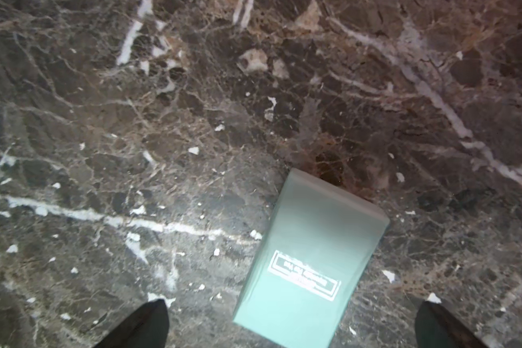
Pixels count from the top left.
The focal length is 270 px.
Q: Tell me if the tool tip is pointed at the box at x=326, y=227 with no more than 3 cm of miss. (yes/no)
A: Yes
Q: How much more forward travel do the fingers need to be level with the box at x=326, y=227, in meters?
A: It's 0.039 m.
